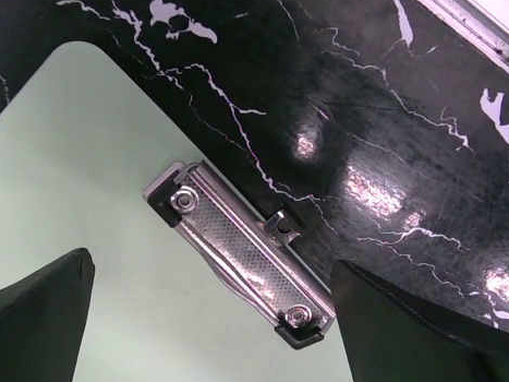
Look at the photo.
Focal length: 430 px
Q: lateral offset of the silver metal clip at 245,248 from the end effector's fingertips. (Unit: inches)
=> Right 0.6 in.
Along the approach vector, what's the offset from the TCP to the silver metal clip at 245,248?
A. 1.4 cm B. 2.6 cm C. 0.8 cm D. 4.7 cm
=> B
